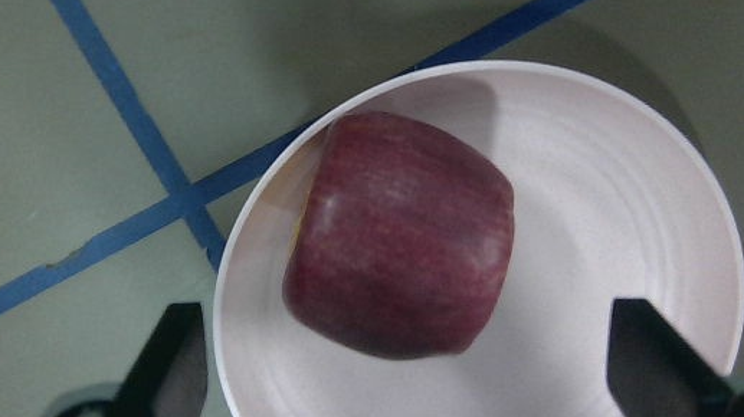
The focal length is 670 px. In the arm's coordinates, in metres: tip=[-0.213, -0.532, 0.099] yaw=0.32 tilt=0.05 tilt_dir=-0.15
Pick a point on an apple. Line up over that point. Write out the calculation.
Apple: at (399, 237)
Where the gripper would land: (396, 269)
Error right in the picture ~ 0.002 m
Error up in the picture ~ 0.009 m
Picture right, in the arm's axes = (cos(yaw), sin(yaw)) = (cos(0.32), sin(0.32)) = (0.949, 0.315)
Picture up, in the arm's axes = (-sin(yaw), cos(yaw)) = (-0.315, 0.949)
Move = error right * picture right + error up * picture up = 0.002 * (0.949, 0.315) + 0.009 * (-0.315, 0.949) = (-0.001, 0.009) m
Target = tip + move = (-0.213, -0.532) + (-0.001, 0.009) = (-0.214, -0.523) m
Distance to move = sqrt((-0.001)**2 + 0.009**2) = 0.009 m
Lined up to begin with (within 0.02 m)? 0.009 < 0.02, so yes
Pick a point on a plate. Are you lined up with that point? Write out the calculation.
Plate: at (603, 243)
Where the gripper would land: (396, 269)
Error right in the picture ~ 0.088 m
Error up in the picture ~ -0.022 m (as if seen from straight overhead; perspective puts the point's pixel above the landing spot)
Picture right, in the arm's axes = (cos(yaw), sin(yaw)) = (cos(0.32), sin(0.32)) = (0.949, 0.315)
Picture up, in the arm's axes = (-sin(yaw), cos(yaw)) = (-0.315, 0.949)
Move = error right * picture right + error up * picture up = 0.088 * (0.949, 0.315) + (-0.022) * (-0.315, 0.949) = (0.090, 0.007) m
Target = tip + move = (-0.213, -0.532) + (0.090, 0.007) = (-0.123, -0.525) m
Distance to move = sqrt(0.090**2 + 0.007**2) = 0.090 m
Lined up (within 0.02 m)? 0.090 >= 0.02, so no
